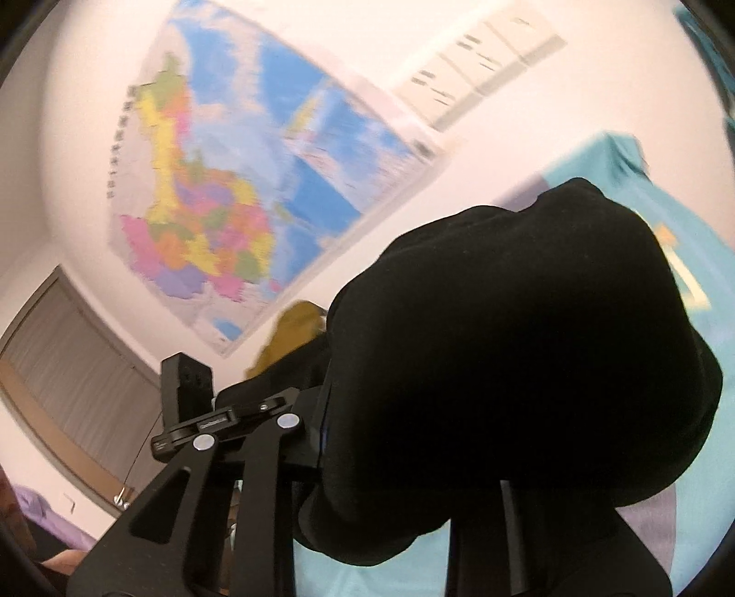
Estimate the distance from the camera to the wall map at (239, 184). (in cm) Format: JSON

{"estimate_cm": 45.8}

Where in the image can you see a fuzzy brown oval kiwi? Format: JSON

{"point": null}

